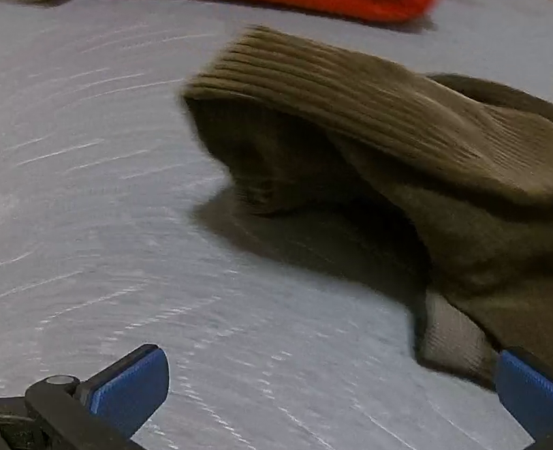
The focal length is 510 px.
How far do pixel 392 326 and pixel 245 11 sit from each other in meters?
0.60

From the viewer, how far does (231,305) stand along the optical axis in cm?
34.9

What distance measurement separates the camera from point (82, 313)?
0.33m

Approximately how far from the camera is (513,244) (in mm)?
295

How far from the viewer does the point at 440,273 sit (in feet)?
1.09

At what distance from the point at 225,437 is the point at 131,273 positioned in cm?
14.2

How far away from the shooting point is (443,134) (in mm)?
297

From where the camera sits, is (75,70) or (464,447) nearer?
(464,447)

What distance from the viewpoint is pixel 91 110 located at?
51.2 centimetres

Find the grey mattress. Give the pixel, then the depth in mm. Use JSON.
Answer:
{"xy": [9, 196], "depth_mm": 405}

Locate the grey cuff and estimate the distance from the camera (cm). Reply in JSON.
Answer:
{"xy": [449, 339], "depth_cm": 31.5}

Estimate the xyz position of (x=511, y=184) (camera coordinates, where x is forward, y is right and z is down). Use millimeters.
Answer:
(288, 144, -25)

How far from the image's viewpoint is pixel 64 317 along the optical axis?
326 millimetres

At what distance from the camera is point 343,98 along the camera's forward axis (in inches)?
11.14

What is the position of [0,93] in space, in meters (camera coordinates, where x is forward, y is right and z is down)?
(0.527, -0.333, -0.155)

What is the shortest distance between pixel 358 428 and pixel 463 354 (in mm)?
87

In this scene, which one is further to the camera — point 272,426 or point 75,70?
point 75,70

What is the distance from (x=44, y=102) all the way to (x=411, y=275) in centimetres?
42.9

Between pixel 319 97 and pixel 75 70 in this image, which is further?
pixel 75 70
